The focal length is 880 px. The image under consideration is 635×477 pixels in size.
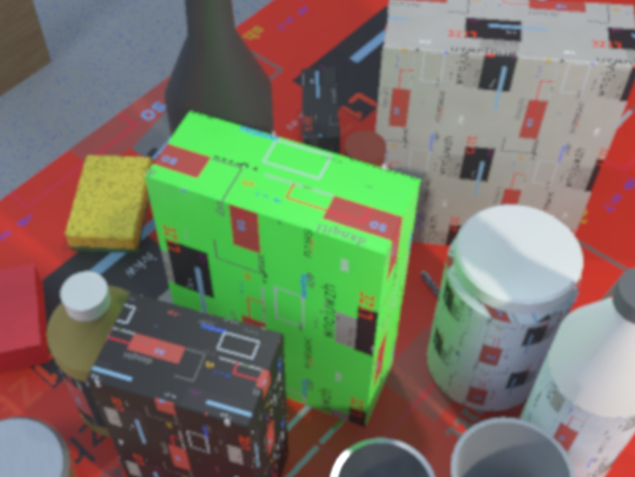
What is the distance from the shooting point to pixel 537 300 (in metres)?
0.557

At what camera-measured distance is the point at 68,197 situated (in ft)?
2.612

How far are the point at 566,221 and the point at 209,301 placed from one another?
30.0cm

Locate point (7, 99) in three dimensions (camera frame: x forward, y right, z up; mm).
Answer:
(2209, -798, 360)

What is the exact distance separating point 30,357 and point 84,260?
0.108m

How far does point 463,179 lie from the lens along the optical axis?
697 mm

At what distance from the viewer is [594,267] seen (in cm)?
75.4

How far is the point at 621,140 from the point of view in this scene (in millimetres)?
842

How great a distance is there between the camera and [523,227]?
0.591m

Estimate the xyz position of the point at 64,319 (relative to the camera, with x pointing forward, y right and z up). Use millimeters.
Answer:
(571, -168, -54)

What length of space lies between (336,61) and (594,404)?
0.495m

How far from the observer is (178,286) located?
609 millimetres

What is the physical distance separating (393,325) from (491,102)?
0.562 feet

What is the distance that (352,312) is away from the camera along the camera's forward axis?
0.546 meters

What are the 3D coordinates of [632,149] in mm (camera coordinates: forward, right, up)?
(835, 288, 81)

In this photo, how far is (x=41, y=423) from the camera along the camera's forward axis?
62.1cm
